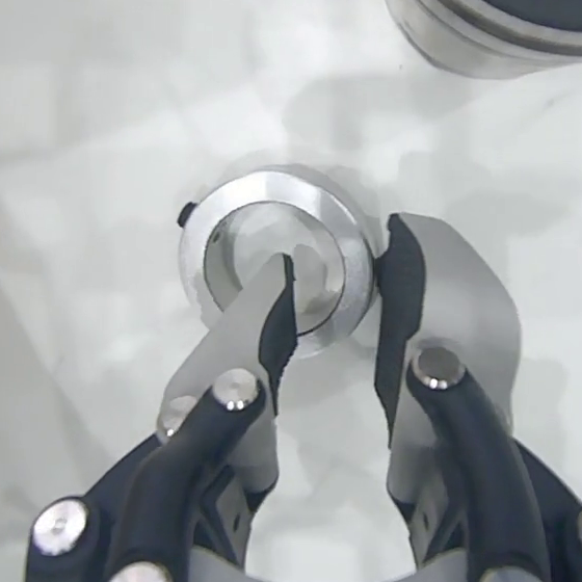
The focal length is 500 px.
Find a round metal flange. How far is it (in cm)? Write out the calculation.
Pixel: (272, 210)
Edges: (184, 222), (374, 285)
Apparent span = √((374 − 184)² + (285 − 222)²) = 200 px
Real span ≈ 5.1 cm
Depth = focal length × real span / apparent span = 500 × 5.1 / 200 = 12.8 cm
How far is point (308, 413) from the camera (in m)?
0.15
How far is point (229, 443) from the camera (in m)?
0.08
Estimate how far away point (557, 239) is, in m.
0.12
